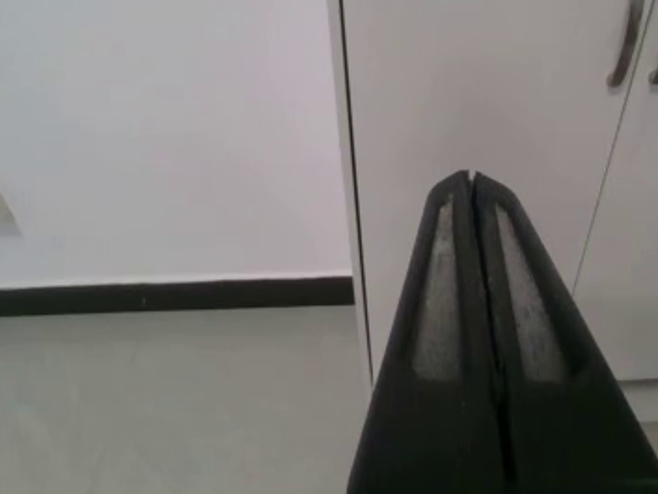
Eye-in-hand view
> depth from camera for the spot at pixel (181, 174)
Report lengths in millimeters. Digits only.
1016
> Estimate the real-world distance between the spot at pixel (196, 54) and the spot at pixel (181, 174). Report lengths in millimeters. Digits only.
220
> Which has more distance from the camera: the spot at pixel (196, 54) or the spot at pixel (103, 489)?
spot at pixel (103, 489)
> Let me check the distance from the spot at pixel (377, 267) to the spot at pixel (420, 144). Report lengths in millimeters. Digits only.
178
> At what distance from the camera does the spot at pixel (420, 144) appear in millimeters? Digits only.
574
